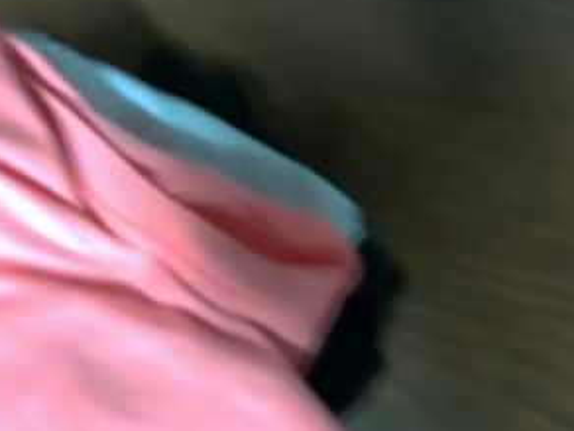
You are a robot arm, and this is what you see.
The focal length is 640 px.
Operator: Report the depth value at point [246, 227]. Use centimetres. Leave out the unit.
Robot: 21.0
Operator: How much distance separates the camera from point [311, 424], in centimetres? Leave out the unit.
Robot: 19.6
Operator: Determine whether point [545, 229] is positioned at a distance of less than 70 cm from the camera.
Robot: yes
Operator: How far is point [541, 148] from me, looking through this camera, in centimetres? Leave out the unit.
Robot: 30.2
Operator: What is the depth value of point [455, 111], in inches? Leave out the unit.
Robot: 12.2
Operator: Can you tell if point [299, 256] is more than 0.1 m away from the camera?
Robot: yes
